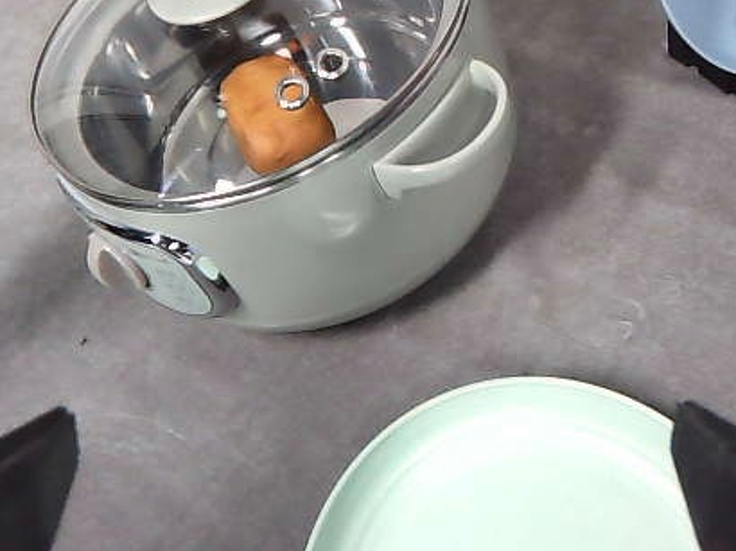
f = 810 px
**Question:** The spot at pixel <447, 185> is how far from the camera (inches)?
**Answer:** 14.8 inches

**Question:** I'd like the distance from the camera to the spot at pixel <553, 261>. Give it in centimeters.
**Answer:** 44.3 centimeters

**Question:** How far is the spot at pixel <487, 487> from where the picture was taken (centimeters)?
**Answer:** 38.2 centimeters

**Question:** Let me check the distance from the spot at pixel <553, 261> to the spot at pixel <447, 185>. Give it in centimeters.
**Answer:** 9.9 centimeters

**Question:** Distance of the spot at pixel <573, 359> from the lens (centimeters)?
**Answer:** 41.0 centimeters

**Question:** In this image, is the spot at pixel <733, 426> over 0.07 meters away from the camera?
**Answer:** Yes

